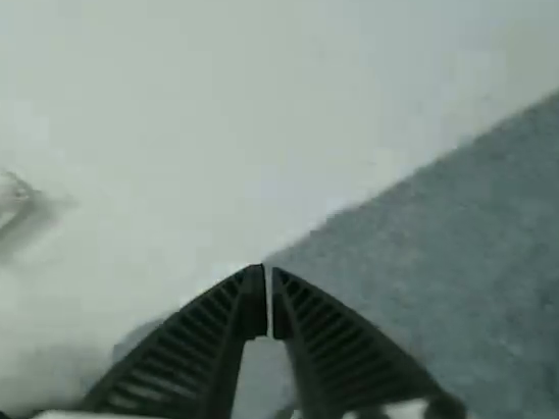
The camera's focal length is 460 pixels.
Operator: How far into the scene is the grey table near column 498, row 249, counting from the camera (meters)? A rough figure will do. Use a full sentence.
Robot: The distance from the camera to the grey table near column 498, row 249 is 0.41 meters.
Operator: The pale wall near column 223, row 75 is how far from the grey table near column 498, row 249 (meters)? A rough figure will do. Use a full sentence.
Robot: The segment joining the grey table near column 498, row 249 and the pale wall near column 223, row 75 has a length of 0.30 meters.
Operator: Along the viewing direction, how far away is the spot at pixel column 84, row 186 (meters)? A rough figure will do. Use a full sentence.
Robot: From where the picture was taken, the spot at pixel column 84, row 186 is about 0.49 meters away.
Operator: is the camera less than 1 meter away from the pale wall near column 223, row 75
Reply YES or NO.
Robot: YES.
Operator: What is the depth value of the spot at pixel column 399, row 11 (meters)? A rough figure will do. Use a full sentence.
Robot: From the lens, the spot at pixel column 399, row 11 is about 0.43 meters away.
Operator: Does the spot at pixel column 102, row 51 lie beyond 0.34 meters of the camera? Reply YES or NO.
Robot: YES.
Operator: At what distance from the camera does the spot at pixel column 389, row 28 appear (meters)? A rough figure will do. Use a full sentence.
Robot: From the lens, the spot at pixel column 389, row 28 is about 0.44 meters away.
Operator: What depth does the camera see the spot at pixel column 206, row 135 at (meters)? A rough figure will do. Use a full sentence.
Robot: The spot at pixel column 206, row 135 is at a depth of 0.48 meters.
